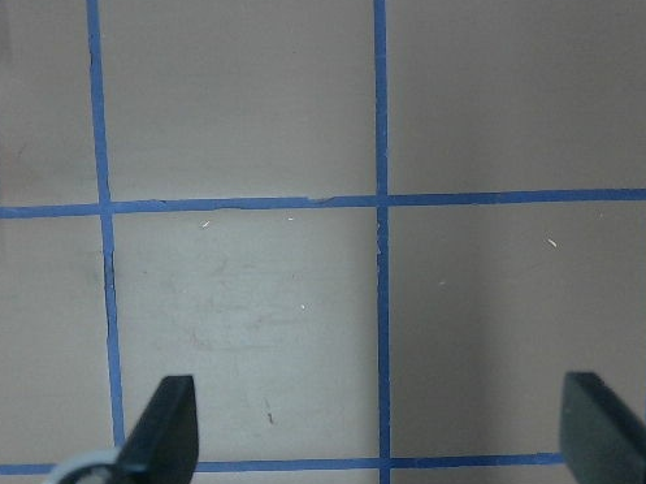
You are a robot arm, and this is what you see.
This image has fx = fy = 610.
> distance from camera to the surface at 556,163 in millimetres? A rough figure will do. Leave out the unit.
517
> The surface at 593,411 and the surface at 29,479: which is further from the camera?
surface at 29,479
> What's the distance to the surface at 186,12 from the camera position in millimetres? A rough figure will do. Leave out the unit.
511
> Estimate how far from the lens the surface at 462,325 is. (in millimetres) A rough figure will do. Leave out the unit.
535
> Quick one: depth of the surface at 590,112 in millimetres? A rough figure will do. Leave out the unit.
511
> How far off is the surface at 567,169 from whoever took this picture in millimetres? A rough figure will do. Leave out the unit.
517
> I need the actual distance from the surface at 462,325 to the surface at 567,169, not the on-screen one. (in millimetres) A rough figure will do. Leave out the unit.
162
